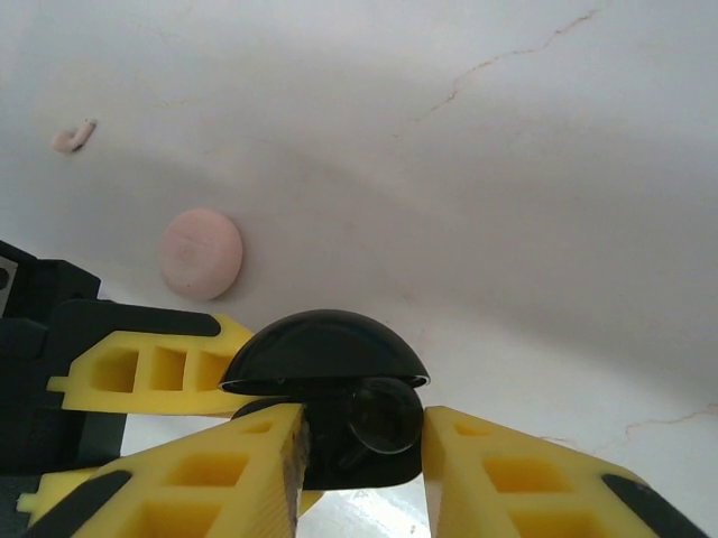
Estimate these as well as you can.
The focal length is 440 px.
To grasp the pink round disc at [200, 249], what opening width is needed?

46mm

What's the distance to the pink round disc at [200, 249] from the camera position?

226mm

